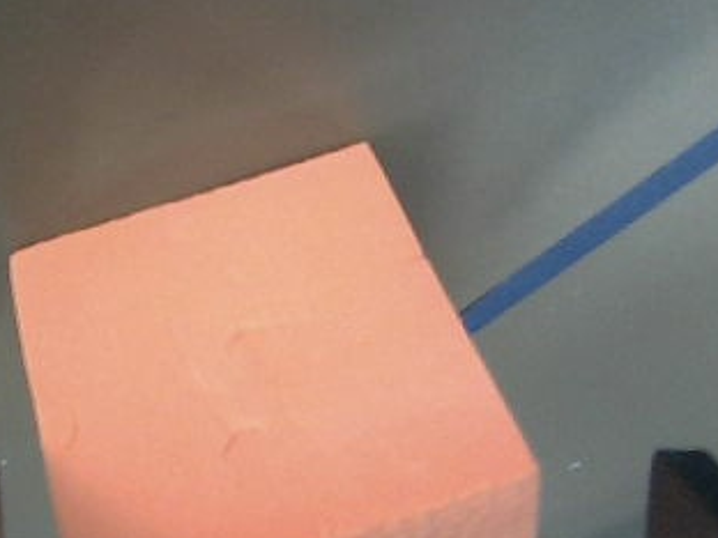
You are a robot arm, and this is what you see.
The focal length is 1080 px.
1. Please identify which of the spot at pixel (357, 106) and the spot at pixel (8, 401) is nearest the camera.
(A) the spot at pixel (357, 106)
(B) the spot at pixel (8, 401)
A
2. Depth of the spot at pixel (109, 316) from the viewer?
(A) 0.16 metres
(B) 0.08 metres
A
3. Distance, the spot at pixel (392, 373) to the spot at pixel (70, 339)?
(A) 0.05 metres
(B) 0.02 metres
A
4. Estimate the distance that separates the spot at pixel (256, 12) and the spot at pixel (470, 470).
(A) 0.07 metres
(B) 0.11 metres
A
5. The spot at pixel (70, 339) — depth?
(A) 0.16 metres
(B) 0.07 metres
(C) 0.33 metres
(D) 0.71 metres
A
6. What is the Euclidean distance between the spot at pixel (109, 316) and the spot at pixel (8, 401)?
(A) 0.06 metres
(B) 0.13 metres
A
